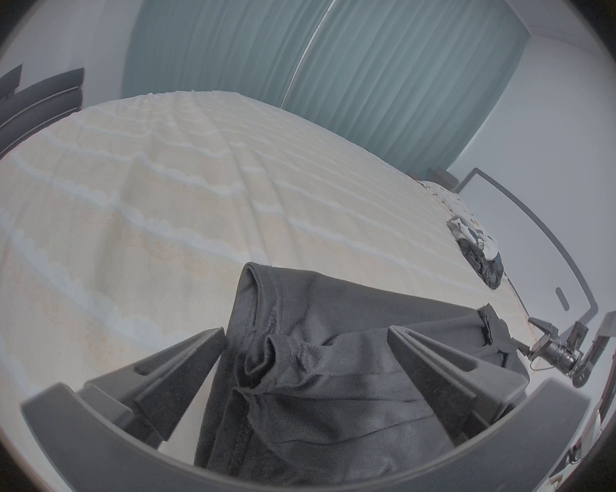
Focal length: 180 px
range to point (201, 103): 0.405 m
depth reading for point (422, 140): 1.373 m
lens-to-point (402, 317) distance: 0.156 m
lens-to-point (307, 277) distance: 0.133 m
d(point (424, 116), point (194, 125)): 1.855 m
